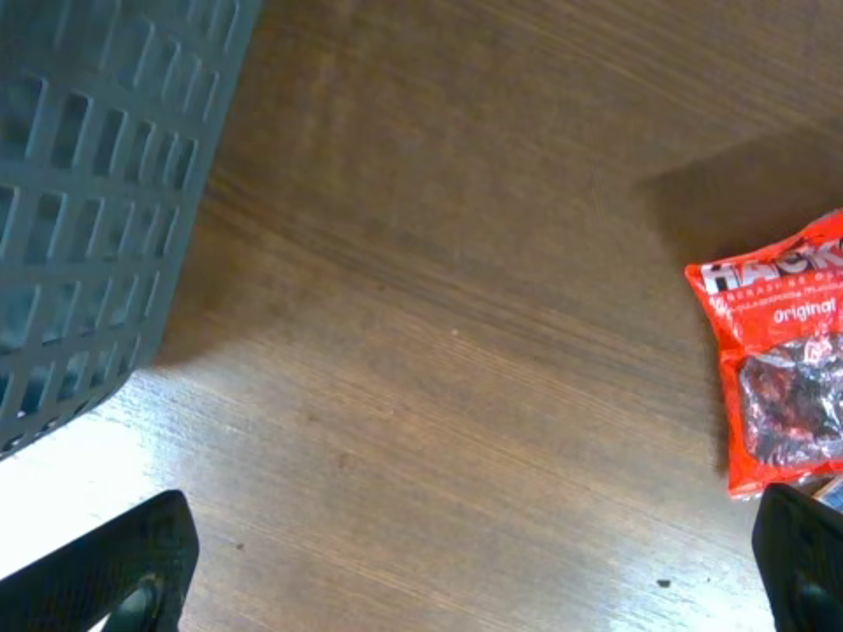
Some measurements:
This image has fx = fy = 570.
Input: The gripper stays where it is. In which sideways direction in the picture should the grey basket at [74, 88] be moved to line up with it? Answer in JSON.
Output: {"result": "right"}
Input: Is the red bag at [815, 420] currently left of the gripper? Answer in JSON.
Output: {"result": false}
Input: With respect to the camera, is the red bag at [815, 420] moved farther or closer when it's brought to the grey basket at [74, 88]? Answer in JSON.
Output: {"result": "closer"}
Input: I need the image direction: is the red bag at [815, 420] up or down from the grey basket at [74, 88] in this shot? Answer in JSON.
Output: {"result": "down"}
